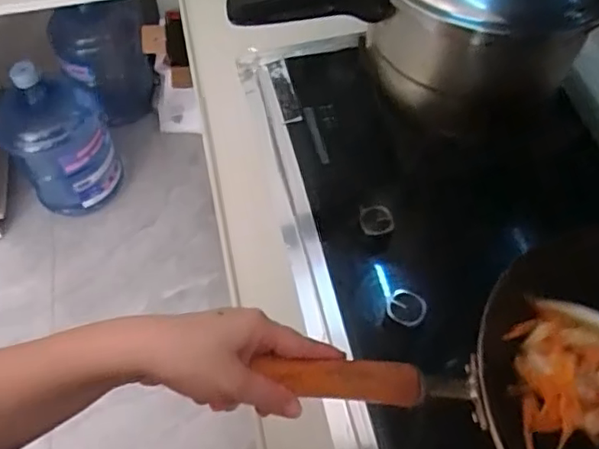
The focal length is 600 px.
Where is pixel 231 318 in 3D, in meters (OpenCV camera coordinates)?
(-0.048, 0.065, 0.421)

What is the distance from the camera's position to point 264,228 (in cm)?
103.8

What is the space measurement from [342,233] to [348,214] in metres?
0.027

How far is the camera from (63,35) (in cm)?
143.5

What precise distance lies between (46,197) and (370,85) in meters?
1.042

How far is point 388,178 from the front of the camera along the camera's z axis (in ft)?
2.519

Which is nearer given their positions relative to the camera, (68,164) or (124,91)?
(68,164)

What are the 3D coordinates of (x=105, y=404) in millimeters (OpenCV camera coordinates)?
(-440, 406, 1362)

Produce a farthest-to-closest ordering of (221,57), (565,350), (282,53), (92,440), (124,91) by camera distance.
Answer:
(124,91) > (92,440) > (221,57) > (282,53) > (565,350)

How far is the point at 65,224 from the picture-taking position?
1.559 metres

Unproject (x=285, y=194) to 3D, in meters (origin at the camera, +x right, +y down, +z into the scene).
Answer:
(-0.024, -0.051, 0.985)

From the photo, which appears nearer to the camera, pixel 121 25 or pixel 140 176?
pixel 121 25

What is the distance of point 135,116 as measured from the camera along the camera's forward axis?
1.677m

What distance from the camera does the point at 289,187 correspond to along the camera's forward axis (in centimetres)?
95.6

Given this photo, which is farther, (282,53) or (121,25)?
(121,25)

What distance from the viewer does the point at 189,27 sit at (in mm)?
1081

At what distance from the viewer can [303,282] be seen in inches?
41.77

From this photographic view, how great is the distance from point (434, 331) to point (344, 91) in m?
0.332

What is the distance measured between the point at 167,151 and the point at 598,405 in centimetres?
137.4

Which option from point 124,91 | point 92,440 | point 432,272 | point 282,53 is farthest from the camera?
point 124,91

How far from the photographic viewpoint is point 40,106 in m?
1.399

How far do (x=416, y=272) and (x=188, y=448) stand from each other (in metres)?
0.846

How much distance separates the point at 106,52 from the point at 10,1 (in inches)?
19.97
